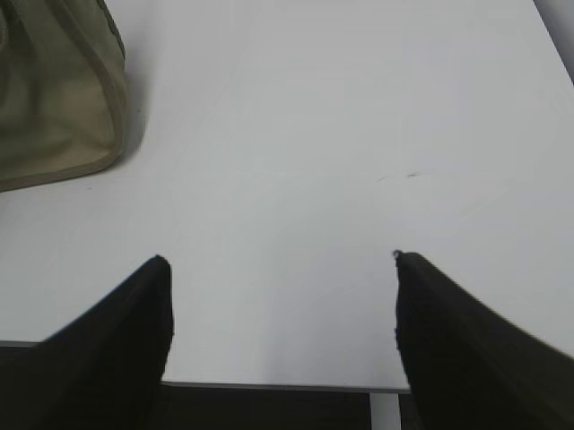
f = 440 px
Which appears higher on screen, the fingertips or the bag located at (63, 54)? the bag located at (63, 54)
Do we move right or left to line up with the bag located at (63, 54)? left
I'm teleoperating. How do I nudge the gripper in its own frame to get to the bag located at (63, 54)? 166 mm left; 33 mm up; 264 mm forward
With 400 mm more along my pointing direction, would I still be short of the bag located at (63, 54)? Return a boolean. false
